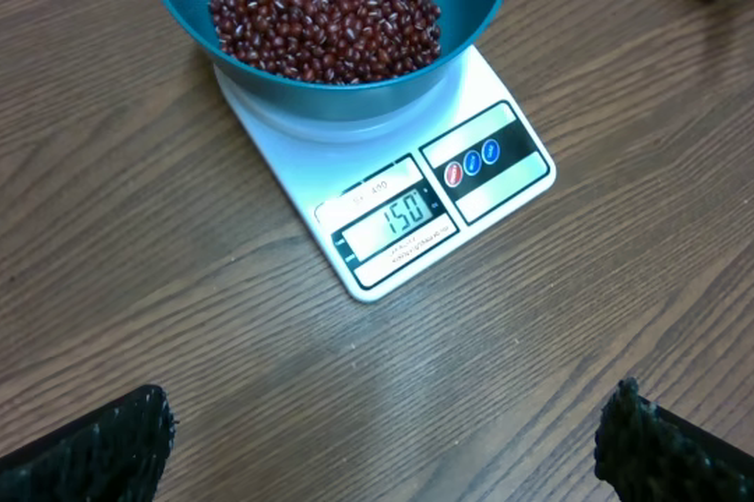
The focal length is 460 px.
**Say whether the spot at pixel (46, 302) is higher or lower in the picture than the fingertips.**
In the picture, the spot at pixel (46, 302) appears higher than the fingertips.

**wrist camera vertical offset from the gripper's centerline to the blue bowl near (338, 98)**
Just 4.6 cm up.

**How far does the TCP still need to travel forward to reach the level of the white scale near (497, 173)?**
Still 20.1 cm.

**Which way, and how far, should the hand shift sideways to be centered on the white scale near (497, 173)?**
My estimate is 6.4 cm right.

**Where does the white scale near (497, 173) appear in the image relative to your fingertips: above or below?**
In the image, the white scale near (497, 173) is above the fingertips.

